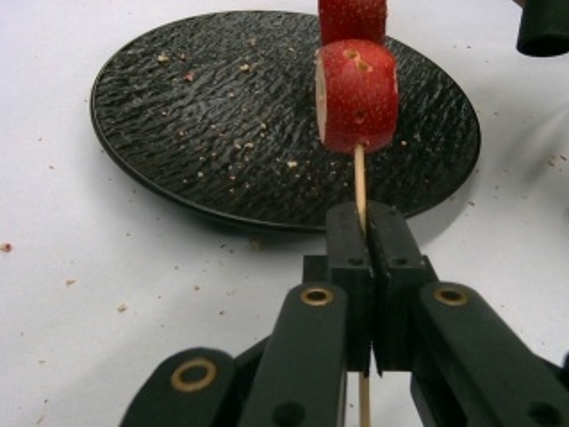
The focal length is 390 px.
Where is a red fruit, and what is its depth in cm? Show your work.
Position in the image: (355, 75)
Edges: (357, 40), (357, 143)
Size in the image = 143 − 40 = 103 px
Actual size ≈ 2.6 cm
Distance = focal length × actual size ÷ size in the image = 390 × 2.6 ÷ 103 = 9.8 cm
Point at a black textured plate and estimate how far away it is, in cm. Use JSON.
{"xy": [204, 102], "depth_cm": 21.8}
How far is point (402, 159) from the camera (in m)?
0.205
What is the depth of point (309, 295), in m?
0.072
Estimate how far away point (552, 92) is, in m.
0.309
